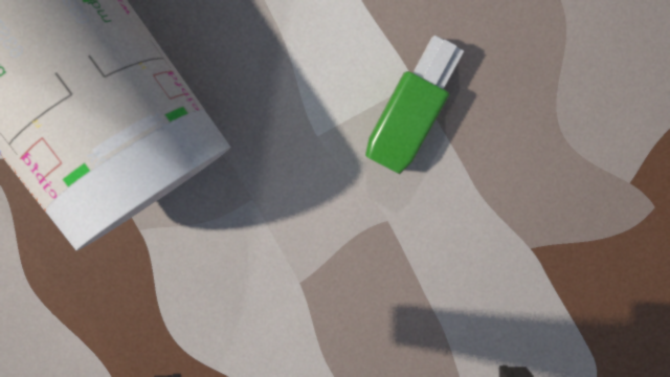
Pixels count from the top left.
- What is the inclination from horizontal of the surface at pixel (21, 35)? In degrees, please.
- roughly 19°
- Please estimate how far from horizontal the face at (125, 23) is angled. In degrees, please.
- roughly 74°
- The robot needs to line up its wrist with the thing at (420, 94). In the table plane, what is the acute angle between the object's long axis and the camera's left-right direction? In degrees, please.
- roughly 63°
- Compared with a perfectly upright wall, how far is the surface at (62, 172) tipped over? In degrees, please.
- roughly 80°
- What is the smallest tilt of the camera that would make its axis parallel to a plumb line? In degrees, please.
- roughly 11°
